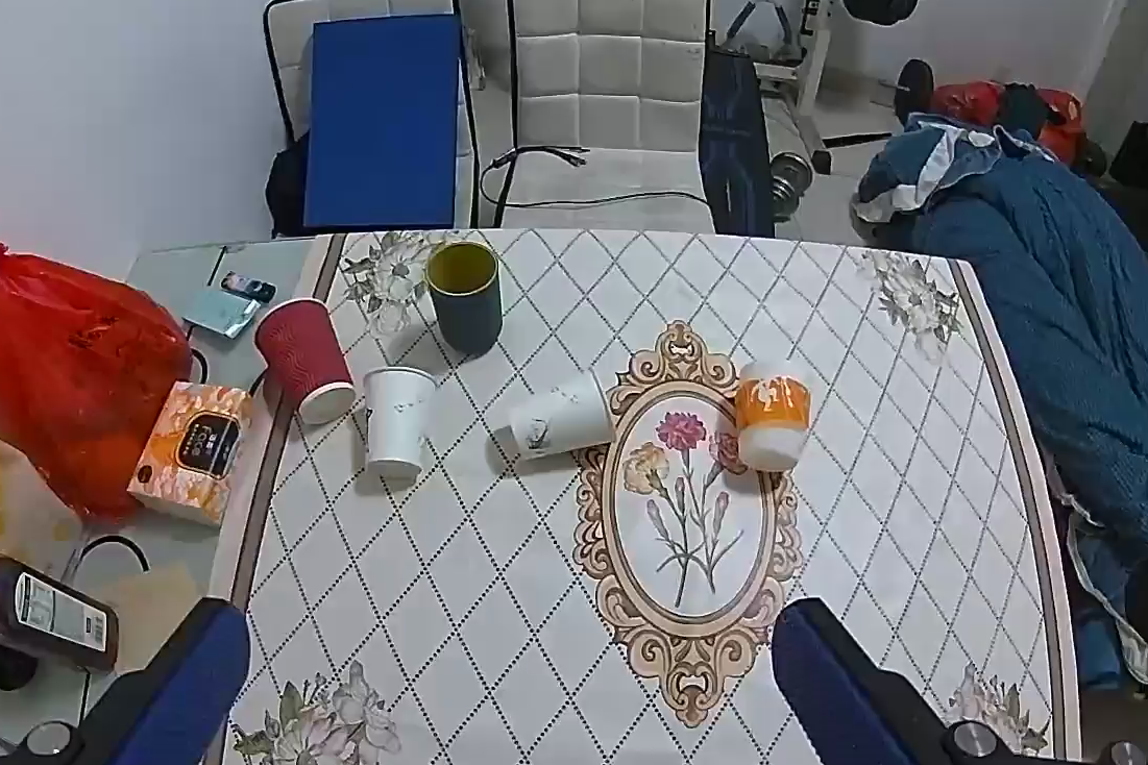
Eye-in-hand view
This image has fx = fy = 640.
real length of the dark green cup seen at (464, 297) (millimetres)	123
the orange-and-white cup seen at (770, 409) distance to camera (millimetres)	552
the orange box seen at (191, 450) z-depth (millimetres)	581
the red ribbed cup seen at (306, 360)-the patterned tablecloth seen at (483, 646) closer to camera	patterned tablecloth
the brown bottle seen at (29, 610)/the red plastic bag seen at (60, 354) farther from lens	red plastic bag
